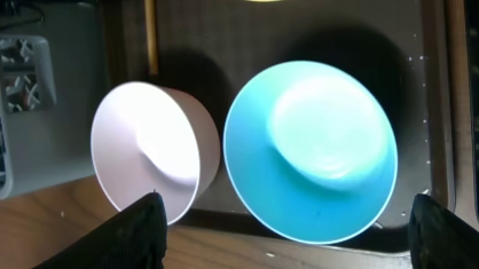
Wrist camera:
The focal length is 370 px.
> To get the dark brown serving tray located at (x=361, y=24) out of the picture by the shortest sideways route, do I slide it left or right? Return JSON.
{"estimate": "right"}
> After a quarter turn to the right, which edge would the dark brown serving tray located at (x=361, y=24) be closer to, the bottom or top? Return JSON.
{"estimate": "bottom"}
